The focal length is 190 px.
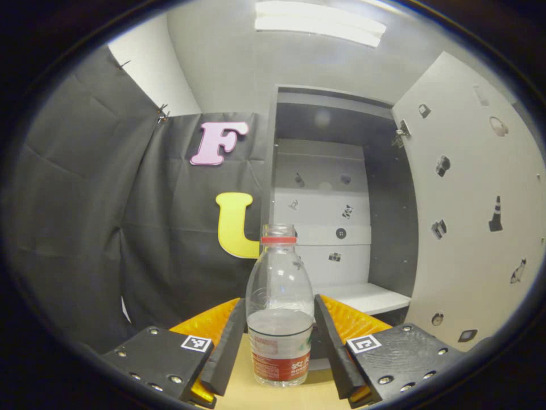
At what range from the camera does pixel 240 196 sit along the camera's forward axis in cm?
80.4

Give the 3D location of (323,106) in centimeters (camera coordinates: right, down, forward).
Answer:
(14.2, -32.4, 44.0)

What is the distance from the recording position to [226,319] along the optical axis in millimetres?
106

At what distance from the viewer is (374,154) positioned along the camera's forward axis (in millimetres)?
589

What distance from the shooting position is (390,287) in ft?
1.359

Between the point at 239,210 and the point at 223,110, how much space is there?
2305 millimetres

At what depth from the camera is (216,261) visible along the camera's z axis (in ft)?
2.335

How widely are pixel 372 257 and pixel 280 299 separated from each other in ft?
1.947

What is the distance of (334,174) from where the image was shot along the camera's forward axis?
674mm

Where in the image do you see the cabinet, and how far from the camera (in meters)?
(335,216), 0.630 meters

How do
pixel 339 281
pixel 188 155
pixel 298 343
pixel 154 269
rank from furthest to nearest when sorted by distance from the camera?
pixel 188 155, pixel 154 269, pixel 339 281, pixel 298 343

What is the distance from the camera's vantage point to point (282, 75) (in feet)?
5.255

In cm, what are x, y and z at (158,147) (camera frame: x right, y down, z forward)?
(-67.4, -38.5, 87.0)

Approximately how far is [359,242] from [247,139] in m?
0.797

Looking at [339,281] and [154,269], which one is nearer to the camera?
[339,281]

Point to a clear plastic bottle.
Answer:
(280, 307)

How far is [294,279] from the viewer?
0.404ft

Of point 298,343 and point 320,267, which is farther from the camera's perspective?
point 320,267

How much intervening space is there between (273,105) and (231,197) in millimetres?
507
